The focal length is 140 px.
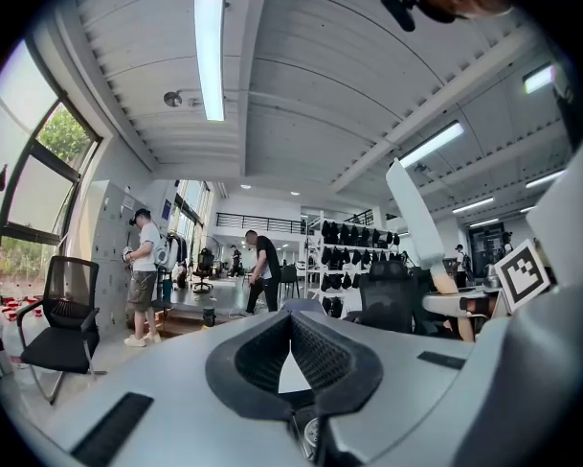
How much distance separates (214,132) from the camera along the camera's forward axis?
171.3cm

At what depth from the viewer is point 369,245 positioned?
8.809 ft

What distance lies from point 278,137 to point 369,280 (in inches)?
84.92

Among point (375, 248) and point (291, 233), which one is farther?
point (291, 233)

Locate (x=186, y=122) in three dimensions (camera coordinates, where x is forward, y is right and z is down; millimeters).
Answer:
(1434, -1418, -1539)

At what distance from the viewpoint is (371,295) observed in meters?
1.132

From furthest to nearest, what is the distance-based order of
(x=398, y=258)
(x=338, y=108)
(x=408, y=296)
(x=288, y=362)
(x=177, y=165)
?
(x=398, y=258), (x=177, y=165), (x=338, y=108), (x=408, y=296), (x=288, y=362)

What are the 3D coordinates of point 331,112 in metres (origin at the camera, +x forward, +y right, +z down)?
(1.467, 0.498, -1.485)

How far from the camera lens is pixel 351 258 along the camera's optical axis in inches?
95.20

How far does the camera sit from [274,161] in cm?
243.3

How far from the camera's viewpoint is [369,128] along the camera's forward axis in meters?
1.606

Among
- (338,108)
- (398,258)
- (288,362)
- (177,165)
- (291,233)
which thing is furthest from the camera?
(291,233)

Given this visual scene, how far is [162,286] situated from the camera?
7.289 ft

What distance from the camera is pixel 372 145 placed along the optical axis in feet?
6.209

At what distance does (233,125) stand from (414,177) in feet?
10.213

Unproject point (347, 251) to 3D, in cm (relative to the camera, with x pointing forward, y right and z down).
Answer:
(232.2, 92.7, 30.0)

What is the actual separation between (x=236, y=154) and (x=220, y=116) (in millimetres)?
1095

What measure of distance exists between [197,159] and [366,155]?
2923 mm

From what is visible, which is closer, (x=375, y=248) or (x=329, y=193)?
(x=375, y=248)

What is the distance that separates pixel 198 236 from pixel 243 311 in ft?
11.607

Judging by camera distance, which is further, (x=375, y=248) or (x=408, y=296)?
(x=375, y=248)

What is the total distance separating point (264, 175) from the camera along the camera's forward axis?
267.7 cm

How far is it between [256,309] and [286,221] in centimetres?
329.1
